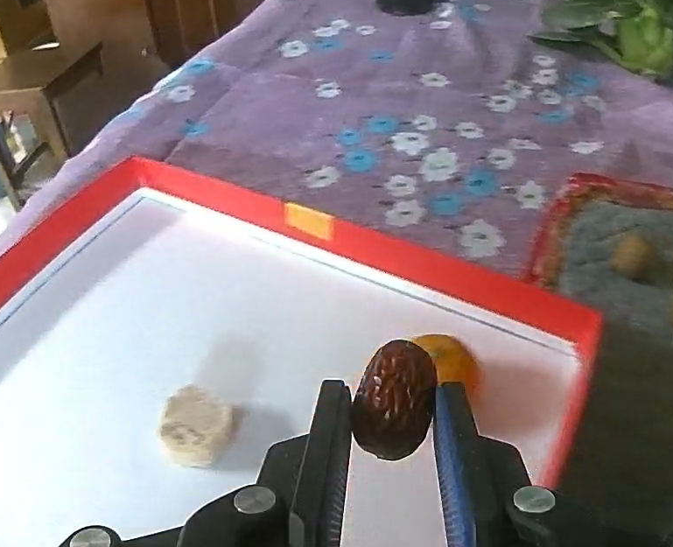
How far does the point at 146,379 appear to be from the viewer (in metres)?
0.22

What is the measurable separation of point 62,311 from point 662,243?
1.023ft

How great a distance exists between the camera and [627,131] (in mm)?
318

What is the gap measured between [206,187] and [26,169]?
1554 millimetres

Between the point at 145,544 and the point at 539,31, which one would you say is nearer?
the point at 145,544

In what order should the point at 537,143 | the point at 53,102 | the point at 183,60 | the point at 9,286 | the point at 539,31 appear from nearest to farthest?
the point at 9,286, the point at 537,143, the point at 539,31, the point at 53,102, the point at 183,60

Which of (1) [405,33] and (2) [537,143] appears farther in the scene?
(1) [405,33]

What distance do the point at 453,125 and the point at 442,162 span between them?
0.150 feet

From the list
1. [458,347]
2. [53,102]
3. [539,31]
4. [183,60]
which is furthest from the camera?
[183,60]

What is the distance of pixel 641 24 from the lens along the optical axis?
1.174 ft

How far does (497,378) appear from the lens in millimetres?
205

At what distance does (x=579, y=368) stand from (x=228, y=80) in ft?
1.08

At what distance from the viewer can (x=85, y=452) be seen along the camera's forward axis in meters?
0.19

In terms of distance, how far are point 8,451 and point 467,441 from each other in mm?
197

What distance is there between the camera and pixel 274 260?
26.1 centimetres

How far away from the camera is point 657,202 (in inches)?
10.49

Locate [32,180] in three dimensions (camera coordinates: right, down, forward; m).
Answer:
(-0.978, -0.291, 1.513)

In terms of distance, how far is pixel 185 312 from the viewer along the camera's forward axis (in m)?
0.24

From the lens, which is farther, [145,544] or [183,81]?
[183,81]

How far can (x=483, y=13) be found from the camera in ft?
1.57

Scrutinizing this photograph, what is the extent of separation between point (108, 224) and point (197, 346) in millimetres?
111

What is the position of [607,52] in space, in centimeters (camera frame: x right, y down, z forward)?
(23.1, -19.3, 39.6)

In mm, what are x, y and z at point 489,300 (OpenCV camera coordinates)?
(63, 11, 218)
